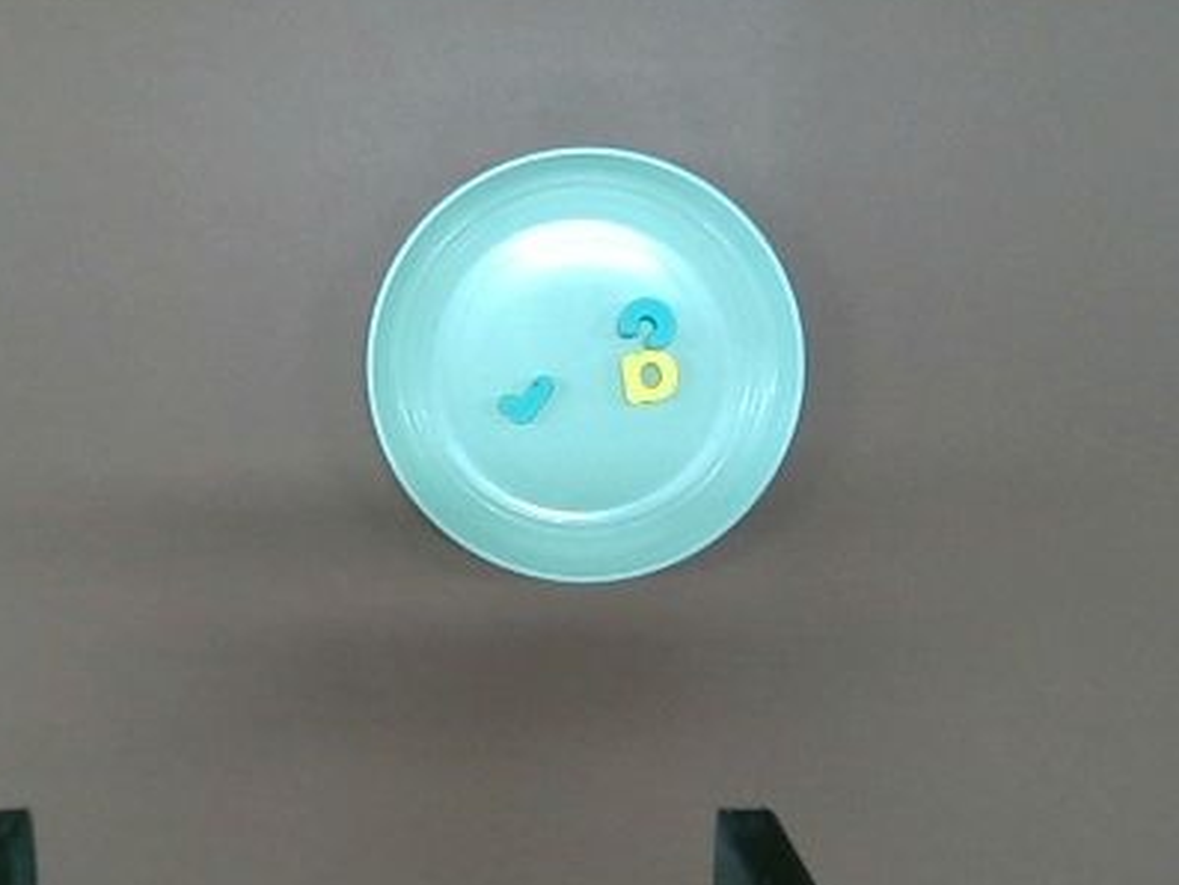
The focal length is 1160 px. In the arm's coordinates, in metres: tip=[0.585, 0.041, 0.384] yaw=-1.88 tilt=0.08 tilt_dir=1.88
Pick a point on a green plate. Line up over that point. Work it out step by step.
Green plate: pixel (583, 369)
Spot straight below the gripper: (484, 420)
Error right in the picture ≈ 0.047 m
Error up in the picture ≈ 0.023 m
Picture right, in the arm's axes = (cos(yaw), sin(yaw)) = (cos(-1.88), sin(-1.88)) = (-0.304, -0.953)
Picture up, in the arm's axes = (-sin(yaw), cos(yaw)) = (0.953, -0.304)
Move = error right × picture right + error up × picture up = 0.047 × (-0.304, -0.953) + 0.023 × (0.953, -0.304) = (0.008, -0.052) m
New position = tip + move = (0.585, 0.041) + (0.008, -0.052) = (0.593, -0.011) m
Distance to move = √(0.008² + (-0.052)²) = 0.053 m
Lined up to begin with (within 0.02 m)? 0.053 ≥ 0.02, so no
